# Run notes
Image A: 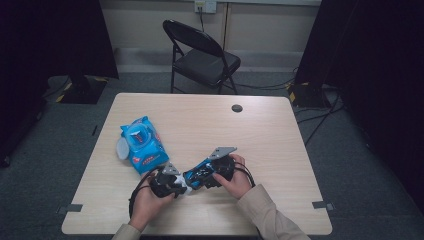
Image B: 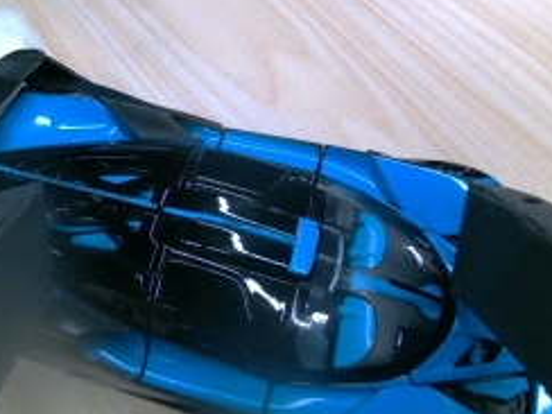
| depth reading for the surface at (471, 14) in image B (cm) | 18 |
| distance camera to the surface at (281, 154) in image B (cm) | 12 |
